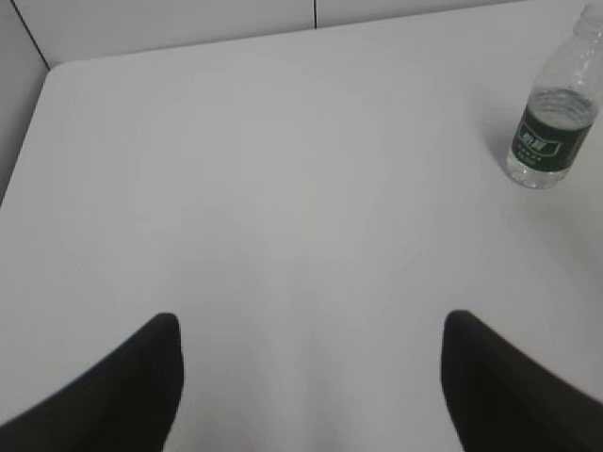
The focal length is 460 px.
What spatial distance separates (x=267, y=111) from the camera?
1.902 ft

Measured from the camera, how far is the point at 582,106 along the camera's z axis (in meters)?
0.372

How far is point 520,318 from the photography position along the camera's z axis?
0.378 metres

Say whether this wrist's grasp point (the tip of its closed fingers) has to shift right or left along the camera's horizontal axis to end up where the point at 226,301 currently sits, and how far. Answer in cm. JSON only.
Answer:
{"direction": "left", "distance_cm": 6.9}

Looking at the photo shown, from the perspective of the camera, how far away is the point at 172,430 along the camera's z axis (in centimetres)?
34.6

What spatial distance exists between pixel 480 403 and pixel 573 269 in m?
0.363

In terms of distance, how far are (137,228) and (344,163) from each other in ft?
0.753

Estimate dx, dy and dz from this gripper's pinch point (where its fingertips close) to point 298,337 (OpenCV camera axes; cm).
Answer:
(-0.5, 7.0, 26.5)

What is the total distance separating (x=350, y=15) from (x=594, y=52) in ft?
1.283

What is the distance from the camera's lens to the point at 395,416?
1.108 feet

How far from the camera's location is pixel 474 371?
0.099 m

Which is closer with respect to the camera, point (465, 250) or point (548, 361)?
point (548, 361)

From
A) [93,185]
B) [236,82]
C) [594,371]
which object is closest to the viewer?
[594,371]

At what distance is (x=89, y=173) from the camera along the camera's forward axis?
1.755ft

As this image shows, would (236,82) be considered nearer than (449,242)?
No

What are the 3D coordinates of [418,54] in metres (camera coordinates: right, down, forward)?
(0.158, -0.211, 0.628)

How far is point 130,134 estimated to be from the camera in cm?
57.4

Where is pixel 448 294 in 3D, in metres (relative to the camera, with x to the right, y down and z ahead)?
(0.125, 0.072, 0.398)

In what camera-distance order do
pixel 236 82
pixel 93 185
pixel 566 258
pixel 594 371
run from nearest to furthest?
pixel 594 371, pixel 566 258, pixel 93 185, pixel 236 82

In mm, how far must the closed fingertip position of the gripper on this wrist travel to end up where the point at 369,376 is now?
261

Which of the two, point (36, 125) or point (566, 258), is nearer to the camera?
point (566, 258)

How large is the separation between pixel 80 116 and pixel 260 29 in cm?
27.4

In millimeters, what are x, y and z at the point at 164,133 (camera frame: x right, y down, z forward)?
(-168, -95, 570)

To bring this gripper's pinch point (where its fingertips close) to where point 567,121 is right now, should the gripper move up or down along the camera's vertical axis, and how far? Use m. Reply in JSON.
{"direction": "up", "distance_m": 0.108}

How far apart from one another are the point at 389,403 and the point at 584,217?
0.846 feet

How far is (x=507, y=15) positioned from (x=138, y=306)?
625mm

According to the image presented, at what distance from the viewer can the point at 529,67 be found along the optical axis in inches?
23.19
